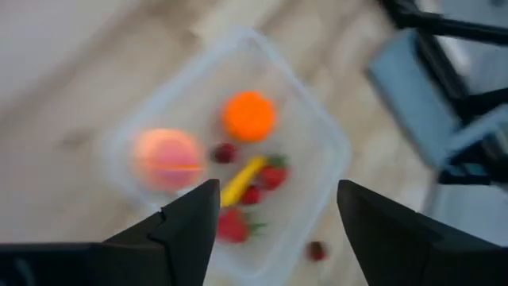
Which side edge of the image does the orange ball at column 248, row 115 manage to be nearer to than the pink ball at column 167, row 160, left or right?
right
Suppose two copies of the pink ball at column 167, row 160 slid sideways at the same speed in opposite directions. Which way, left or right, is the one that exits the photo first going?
left
